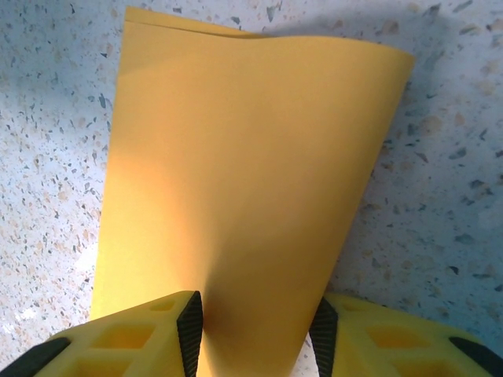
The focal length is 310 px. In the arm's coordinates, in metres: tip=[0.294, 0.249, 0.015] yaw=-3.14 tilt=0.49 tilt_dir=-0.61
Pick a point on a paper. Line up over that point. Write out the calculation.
Paper: at (248, 135)
Going straight down, the gripper lands at: (257, 305)
Offset right in the image ≈ -0.004 m
Offset up in the image ≈ 0.051 m
Image right, in the arm's axes = (cos(yaw), sin(yaw)) = (cos(-3.14), sin(-3.14)) = (-1.000, -0.002)
Image up, in the arm's axes = (-sin(yaw), cos(yaw)) = (0.002, -1.000)
Move = offset right × image right + offset up × image up = -0.004 × (-1.000, -0.002) + 0.051 × (0.002, -1.000) = (0.004, -0.051) m
Target = tip + move = (0.294, 0.249) + (0.004, -0.051) = (0.298, 0.198) m
Length of the move = √(0.004² + (-0.051)²) = 0.051 m
Lined up before moving (within 0.02 m)? 0.051 ≥ 0.02, so no
